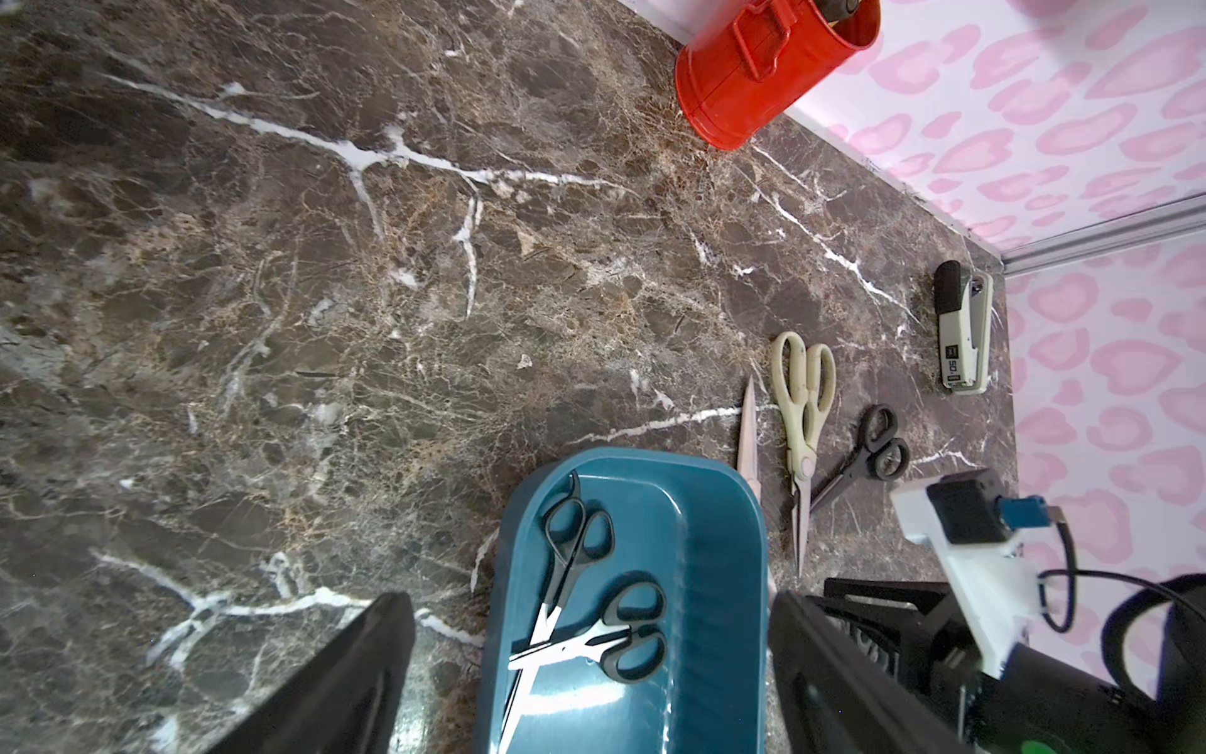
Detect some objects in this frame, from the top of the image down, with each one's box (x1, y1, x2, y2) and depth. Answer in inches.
red metal container: [675, 0, 880, 150], 11.6 in
stapler: [934, 260, 993, 395], 20.0 in
beige scissors: [771, 331, 837, 576], 14.8 in
blue plastic tray: [474, 447, 768, 754], 11.9 in
black scissors: [498, 471, 615, 754], 10.5 in
black scissors: [508, 581, 666, 684], 10.8 in

